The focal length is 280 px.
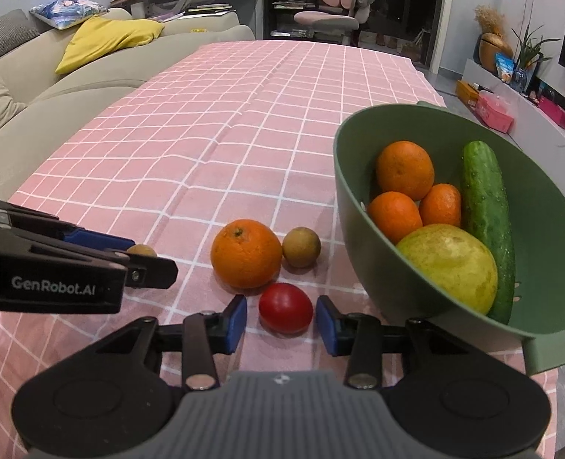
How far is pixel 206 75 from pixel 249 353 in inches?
20.44

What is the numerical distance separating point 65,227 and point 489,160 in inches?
11.90

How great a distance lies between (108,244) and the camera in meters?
0.151

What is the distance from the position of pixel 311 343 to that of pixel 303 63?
1.879ft

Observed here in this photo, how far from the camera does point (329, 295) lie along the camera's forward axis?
173mm

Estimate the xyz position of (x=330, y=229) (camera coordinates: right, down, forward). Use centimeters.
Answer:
(3.7, 0.0, 21.0)

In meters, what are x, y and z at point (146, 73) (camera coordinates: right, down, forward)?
(-0.357, -0.412, 0.580)

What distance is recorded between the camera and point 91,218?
217 millimetres

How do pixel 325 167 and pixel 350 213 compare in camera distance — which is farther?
pixel 325 167

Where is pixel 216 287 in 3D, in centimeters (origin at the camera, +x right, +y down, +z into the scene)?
(-4.3, 3.8, 17.6)

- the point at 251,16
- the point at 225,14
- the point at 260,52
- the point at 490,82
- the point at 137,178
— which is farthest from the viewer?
the point at 251,16

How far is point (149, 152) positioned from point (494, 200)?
334 millimetres

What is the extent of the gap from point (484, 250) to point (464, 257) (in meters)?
0.019

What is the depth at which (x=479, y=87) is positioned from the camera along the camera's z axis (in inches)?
60.74

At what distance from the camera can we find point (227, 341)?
0.294 feet

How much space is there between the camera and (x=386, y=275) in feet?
0.361

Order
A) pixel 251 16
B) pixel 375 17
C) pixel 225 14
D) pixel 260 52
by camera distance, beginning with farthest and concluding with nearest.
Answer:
pixel 375 17, pixel 251 16, pixel 225 14, pixel 260 52

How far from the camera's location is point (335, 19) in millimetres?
1484

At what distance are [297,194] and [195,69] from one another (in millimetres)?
484

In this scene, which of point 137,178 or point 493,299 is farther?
point 137,178

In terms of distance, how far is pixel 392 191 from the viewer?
0.624 ft

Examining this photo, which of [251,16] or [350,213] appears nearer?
[350,213]

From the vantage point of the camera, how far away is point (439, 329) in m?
0.084
